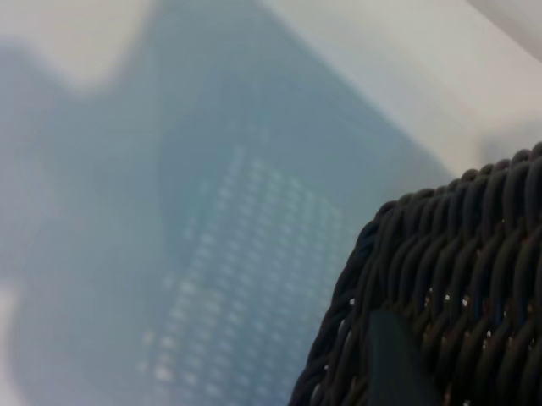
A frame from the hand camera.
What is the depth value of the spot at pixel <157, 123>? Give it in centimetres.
23.8 cm
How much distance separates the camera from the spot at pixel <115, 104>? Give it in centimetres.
23.0 cm
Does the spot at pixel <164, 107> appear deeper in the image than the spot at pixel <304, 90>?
no
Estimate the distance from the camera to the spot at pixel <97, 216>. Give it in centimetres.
21.4 cm
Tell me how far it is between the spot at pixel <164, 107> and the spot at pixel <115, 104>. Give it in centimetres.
2.5 cm
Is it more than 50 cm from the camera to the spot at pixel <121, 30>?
no
